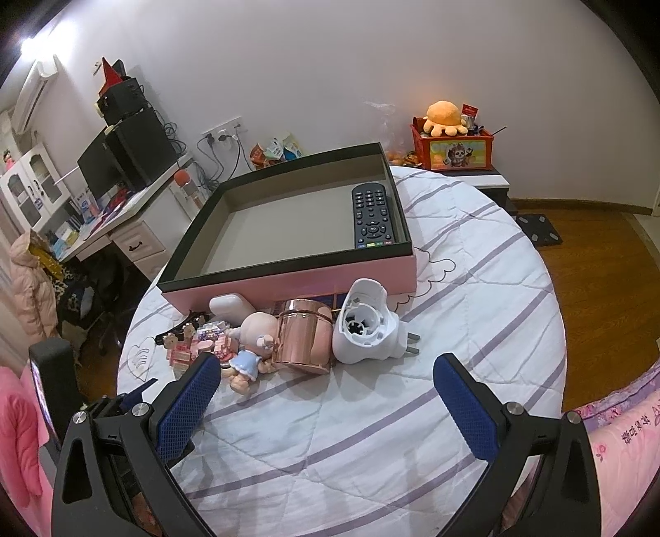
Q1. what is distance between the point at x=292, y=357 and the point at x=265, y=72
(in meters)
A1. 1.206

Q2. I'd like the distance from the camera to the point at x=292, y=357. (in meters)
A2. 0.182

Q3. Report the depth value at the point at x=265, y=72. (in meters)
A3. 0.823

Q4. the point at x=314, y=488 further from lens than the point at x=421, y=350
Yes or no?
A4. no

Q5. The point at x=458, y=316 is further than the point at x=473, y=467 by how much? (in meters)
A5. 0.080

